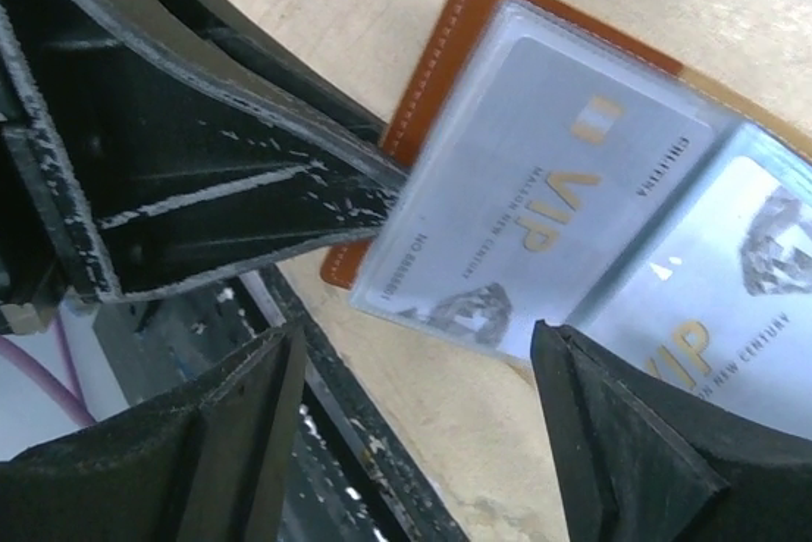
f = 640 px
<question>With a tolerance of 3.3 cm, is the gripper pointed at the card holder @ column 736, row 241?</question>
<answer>No.</answer>
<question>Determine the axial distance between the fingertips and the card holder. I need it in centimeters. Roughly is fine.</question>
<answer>1</answer>
